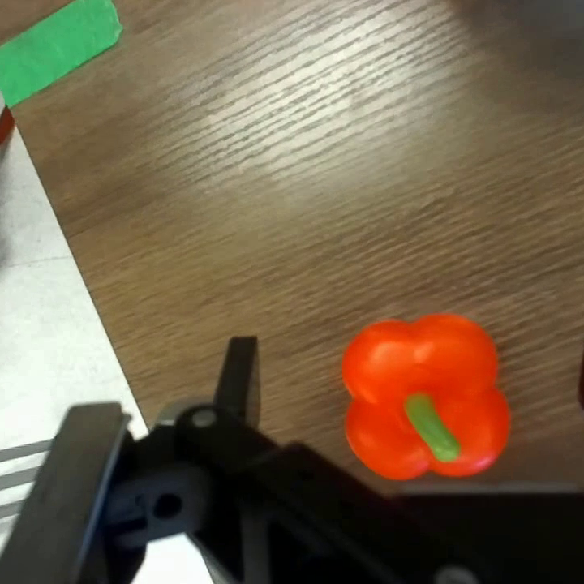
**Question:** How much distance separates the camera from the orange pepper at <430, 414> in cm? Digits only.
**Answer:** 17.0

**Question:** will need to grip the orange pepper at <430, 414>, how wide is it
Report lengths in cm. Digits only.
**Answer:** 4.6

